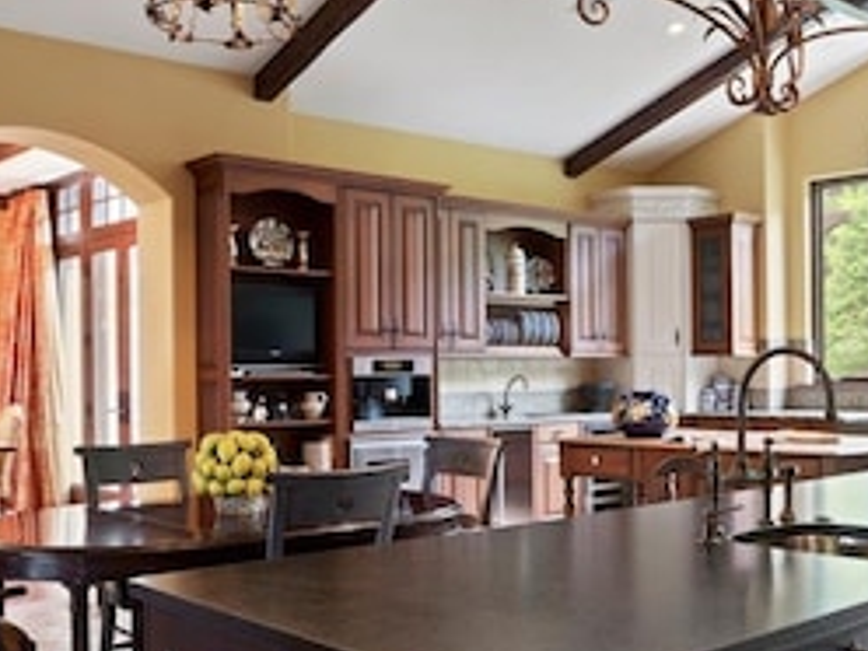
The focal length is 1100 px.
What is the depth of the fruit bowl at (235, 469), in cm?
358.0
